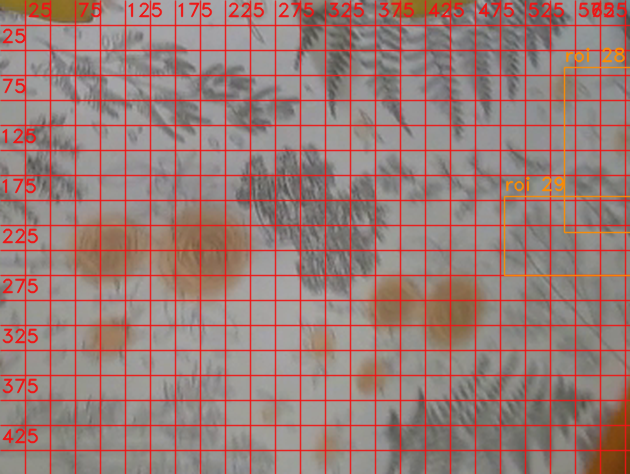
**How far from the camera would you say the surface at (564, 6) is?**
36.3 cm.

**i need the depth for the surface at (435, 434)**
38.7 cm.

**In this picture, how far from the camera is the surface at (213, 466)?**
32.1 cm.

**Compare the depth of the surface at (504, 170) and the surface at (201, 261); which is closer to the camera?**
The surface at (201, 261).

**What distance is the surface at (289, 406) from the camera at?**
33.5 cm.

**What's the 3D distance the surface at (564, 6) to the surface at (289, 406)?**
24.5 cm.

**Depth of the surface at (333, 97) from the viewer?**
30.9 cm.

